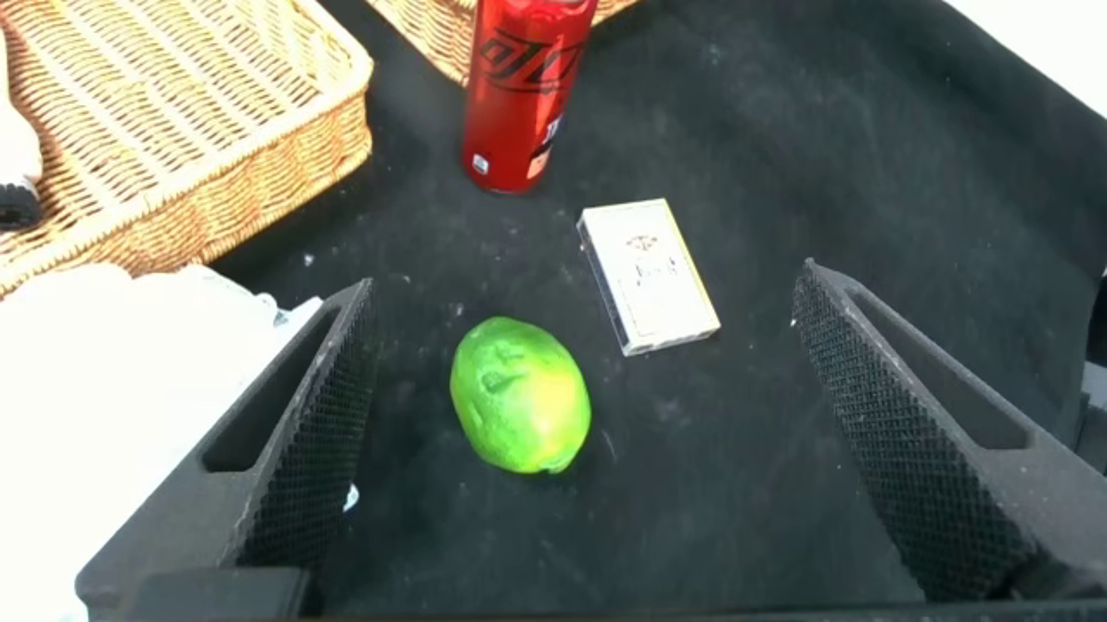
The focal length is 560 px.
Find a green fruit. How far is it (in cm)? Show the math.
Location: (519, 396)
Edge pixels: (520, 322), (520, 472)
Size in pixels = 472 − 322 = 150 px
Actual size ≈ 7.2 cm
Depth = focal length × actual size ÷ size in pixels = 560 × 7.2 ÷ 150 = 26.9 cm
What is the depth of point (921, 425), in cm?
8.4
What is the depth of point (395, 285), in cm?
32.7
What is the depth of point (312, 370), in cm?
9.2
